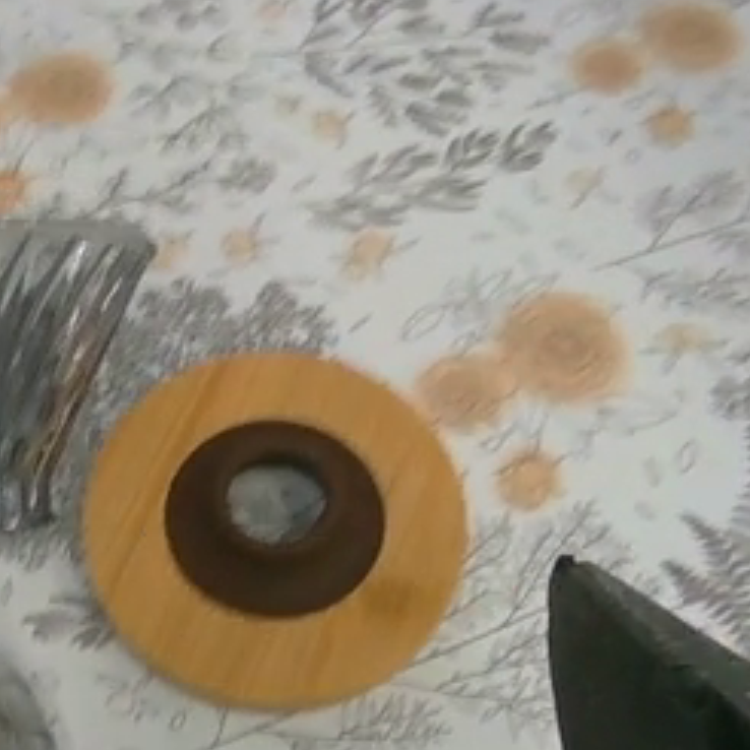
- What would you say the width of the wooden disc at pixel (x=294, y=623) is, in centimeters?
= 11.8
- Along the viewing direction, how far away is the wooden disc at pixel (x=294, y=623), in centimeters?
= 35.7
